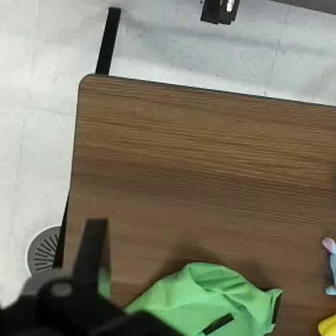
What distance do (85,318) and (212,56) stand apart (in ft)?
4.416

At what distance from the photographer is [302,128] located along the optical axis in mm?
684

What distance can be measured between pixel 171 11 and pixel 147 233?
2.652 feet

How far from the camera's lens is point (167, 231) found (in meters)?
0.735

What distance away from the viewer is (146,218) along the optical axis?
72.9 centimetres

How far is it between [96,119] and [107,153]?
48 millimetres

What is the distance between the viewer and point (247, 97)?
0.674m

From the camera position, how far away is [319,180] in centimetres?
70.6

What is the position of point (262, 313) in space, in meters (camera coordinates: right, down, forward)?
(0.139, 0.214, 0.747)

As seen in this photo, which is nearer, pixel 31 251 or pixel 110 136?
pixel 110 136

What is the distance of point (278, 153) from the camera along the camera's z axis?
0.696 m

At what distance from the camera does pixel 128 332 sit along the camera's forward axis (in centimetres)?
9.1

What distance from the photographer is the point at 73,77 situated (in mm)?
1428

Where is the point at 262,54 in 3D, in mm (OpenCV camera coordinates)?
(255, -306, 1395)

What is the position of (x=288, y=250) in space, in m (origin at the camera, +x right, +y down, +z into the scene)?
(0.174, 0.120, 0.741)

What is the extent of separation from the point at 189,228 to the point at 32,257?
992 mm

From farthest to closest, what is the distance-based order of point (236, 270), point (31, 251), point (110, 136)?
point (31, 251) → point (236, 270) → point (110, 136)

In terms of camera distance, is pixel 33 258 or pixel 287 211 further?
pixel 33 258

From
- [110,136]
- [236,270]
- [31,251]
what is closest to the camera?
[110,136]

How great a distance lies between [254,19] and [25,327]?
53.23 inches

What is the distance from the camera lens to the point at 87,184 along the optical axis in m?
0.712

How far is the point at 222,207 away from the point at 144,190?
0.371ft

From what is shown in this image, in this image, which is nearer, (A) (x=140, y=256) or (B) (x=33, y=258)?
(A) (x=140, y=256)
